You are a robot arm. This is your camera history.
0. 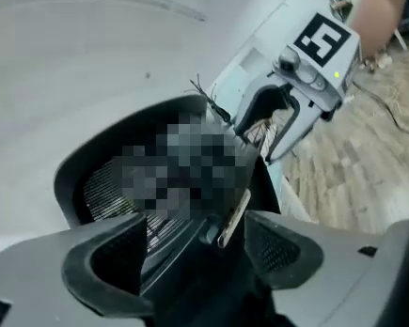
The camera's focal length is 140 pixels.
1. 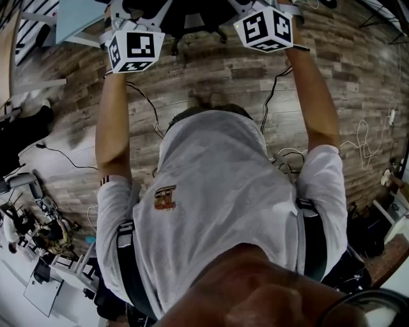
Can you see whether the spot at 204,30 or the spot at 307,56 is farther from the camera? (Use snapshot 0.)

the spot at 204,30

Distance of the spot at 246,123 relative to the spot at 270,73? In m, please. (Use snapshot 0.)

0.091 m

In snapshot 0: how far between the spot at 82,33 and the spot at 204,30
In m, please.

3.709 m

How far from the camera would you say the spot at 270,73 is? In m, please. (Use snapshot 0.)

0.185 m

